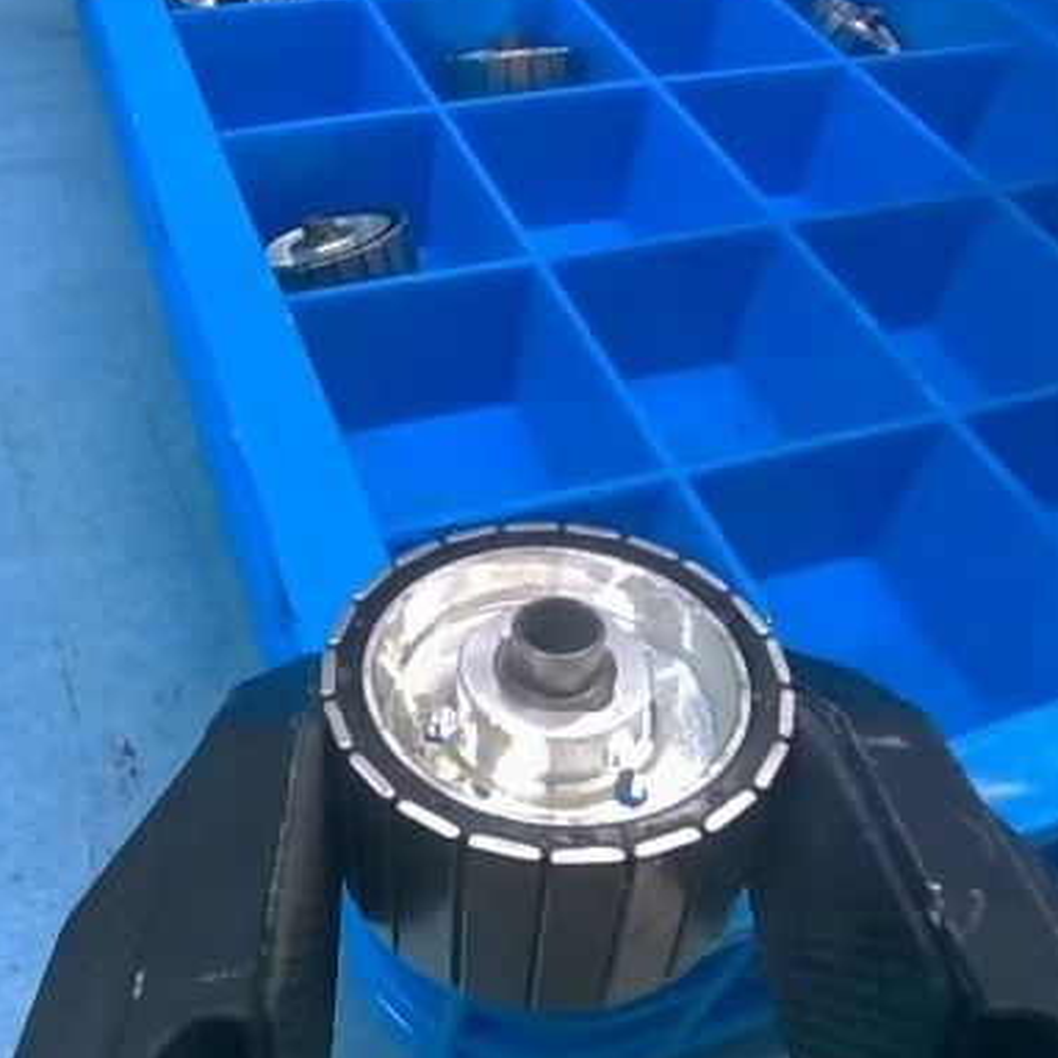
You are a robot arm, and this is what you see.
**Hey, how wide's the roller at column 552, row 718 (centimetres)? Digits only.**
3.3

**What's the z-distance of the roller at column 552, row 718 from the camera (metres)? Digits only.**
0.080

